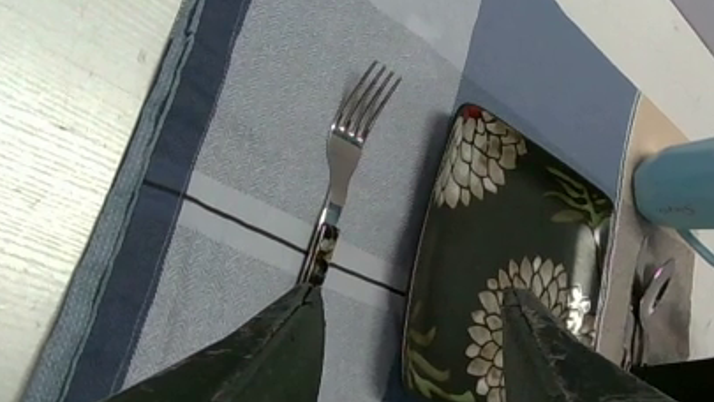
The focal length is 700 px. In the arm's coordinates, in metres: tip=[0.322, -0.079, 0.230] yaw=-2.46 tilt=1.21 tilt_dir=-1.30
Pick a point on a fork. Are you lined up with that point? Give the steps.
Fork: at (369, 96)
Spot straight below the gripper: (68, 315)
Gap right in the image ≈ 0.155 m
Gap up in the image ≈ 0.133 m
Image right, in the arm's axes = (cos(yaw), sin(yaw)) = (cos(-2.46), sin(-2.46)) = (-0.777, -0.630)
Image up, in the arm's axes = (-sin(yaw), cos(yaw)) = (0.630, -0.777)
Move = gap right × image right + gap up × image up = 0.155 × (-0.777, -0.630) + 0.133 × (0.630, -0.777) = (-0.037, -0.201) m
New position = tip + move = (0.322, -0.079) + (-0.037, -0.201) = (0.285, -0.280) m
Distance to move = √((-0.037)² + (-0.201)²) = 0.204 m
Lined up (within 0.02 m)? 0.204 ≥ 0.02, so no
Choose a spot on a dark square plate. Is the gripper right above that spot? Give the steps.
Dark square plate: at (513, 219)
Spot straight below the gripper: (68, 315)
Gap right in the image ≈ 0.286 m
Gap up in the image ≈ 0.072 m
Image right, in the arm's axes = (cos(yaw), sin(yaw)) = (cos(-2.46), sin(-2.46)) = (-0.777, -0.630)
Image up, in the arm's axes = (-sin(yaw), cos(yaw)) = (0.630, -0.777)
Move = gap right × image right + gap up × image up = 0.286 × (-0.777, -0.630) + 0.072 × (0.630, -0.777) = (-0.177, -0.236) m
New position = tip + move = (0.322, -0.079) + (-0.177, -0.236) = (0.145, -0.315) m
Distance to move = √((-0.177)² + (-0.236)²) = 0.295 m
Lined up (within 0.02 m)? 0.295 ≥ 0.02, so no
